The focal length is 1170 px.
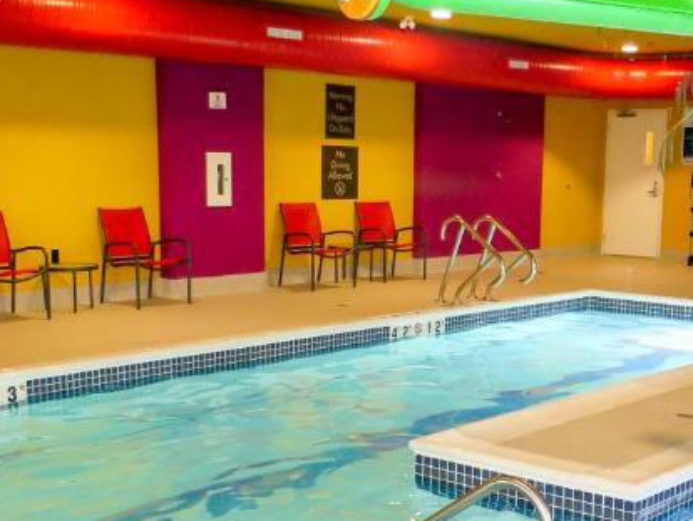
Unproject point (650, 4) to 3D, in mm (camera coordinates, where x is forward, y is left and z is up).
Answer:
(2128, -546, 455)

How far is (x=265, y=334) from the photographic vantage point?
29.4ft

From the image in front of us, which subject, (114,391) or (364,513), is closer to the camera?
(364,513)

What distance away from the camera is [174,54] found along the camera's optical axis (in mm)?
9621

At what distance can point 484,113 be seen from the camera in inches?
588

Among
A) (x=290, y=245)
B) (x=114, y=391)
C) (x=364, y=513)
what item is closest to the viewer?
(x=364, y=513)

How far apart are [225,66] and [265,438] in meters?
5.59

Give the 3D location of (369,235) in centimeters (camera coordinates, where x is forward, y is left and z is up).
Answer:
(1299, -26, 26)

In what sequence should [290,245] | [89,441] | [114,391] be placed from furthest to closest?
[290,245] → [114,391] → [89,441]

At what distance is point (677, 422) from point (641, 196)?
1062 cm

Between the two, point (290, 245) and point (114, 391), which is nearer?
point (114, 391)

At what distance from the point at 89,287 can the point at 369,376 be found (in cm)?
320

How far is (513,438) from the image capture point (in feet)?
19.1

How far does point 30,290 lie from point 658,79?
7.49 m

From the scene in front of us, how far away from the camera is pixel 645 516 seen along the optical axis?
5.03 meters

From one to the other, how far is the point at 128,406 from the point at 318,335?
2147mm

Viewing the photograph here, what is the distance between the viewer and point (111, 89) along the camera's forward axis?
35.8ft

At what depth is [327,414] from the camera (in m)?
7.41

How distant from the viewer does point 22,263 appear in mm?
10325

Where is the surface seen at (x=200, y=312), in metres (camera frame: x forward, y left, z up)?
(10.25, 1.26, -0.46)

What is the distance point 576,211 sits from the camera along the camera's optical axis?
1653cm

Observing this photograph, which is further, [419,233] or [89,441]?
[419,233]

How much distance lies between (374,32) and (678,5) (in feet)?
29.2
